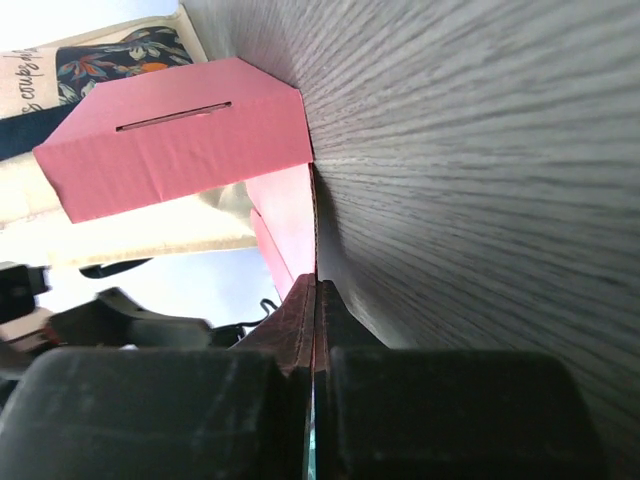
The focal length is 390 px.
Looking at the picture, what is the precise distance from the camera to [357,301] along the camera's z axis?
157mm

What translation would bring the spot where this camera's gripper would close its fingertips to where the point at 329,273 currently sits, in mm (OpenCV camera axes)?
(7, -1, 45)

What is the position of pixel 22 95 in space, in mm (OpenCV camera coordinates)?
(-275, -133, 357)

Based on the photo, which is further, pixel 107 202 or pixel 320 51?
pixel 107 202

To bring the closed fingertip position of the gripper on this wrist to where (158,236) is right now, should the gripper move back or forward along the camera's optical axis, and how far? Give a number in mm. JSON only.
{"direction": "forward", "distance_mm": 262}

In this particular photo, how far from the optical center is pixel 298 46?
112 mm

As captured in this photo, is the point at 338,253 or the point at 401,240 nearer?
the point at 401,240

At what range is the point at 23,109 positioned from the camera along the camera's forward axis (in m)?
0.352

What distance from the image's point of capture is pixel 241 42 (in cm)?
20.1

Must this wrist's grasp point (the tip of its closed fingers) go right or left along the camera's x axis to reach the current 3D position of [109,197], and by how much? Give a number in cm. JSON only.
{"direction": "left", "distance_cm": 6.3}

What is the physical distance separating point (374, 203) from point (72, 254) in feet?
1.296

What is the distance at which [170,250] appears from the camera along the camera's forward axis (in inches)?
16.69

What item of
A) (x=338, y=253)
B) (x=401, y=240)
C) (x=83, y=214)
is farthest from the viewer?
(x=338, y=253)

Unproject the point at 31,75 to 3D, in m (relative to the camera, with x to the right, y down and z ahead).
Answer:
(-0.276, -0.156, 0.368)

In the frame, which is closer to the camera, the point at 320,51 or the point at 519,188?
the point at 519,188

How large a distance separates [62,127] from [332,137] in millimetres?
91

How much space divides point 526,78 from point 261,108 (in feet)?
0.325

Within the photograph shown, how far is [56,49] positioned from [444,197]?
483mm

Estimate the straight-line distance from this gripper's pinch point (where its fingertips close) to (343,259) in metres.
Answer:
0.016

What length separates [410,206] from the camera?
0.080 metres

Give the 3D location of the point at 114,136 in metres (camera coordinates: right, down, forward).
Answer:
(-0.061, -0.031, 0.115)

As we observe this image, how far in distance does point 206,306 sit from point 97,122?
734 mm

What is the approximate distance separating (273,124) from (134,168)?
46 mm

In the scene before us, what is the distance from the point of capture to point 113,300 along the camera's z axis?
0.324m

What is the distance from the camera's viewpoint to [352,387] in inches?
1.31

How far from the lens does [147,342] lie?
0.307m

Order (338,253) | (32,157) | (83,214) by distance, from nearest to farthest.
(83,214) < (338,253) < (32,157)
